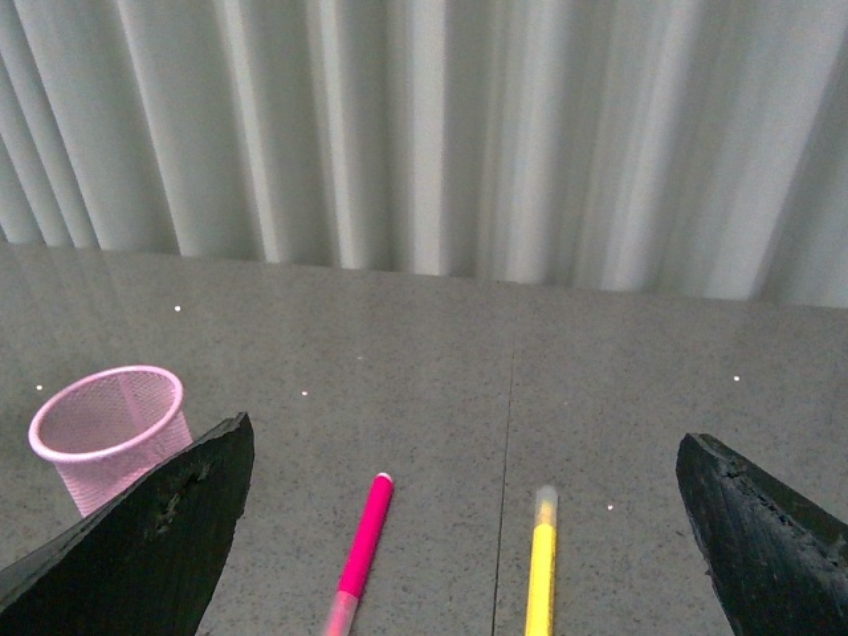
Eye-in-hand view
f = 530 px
Operator: How far is the cup laterally from where the fingertips are? Roughly is fine. Use a full sentence.
Robot: The lateral move that lines the hand up with the cup is 0.23 m to the left.
Operator: Which direction and how far sideways to align the fingertips with the pink pen? Roughly is fine. Use a full sentence.
Robot: The left/right gap between the gripper fingers and the pink pen measures 0.05 m to the left.
Operator: How far forward, along the gripper's axis, is the cup from the tips of the jaws? Roughly is fine. Use a full sentence.
Robot: The along-axis distance from the fingertips to the cup works out to 0.22 m.
Operator: What is the forward (approach-axis) distance from the jaw tips to the pink pen? Roughly is fine. Use a full sentence.
Robot: The along-axis distance from the fingertips to the pink pen works out to 0.12 m.
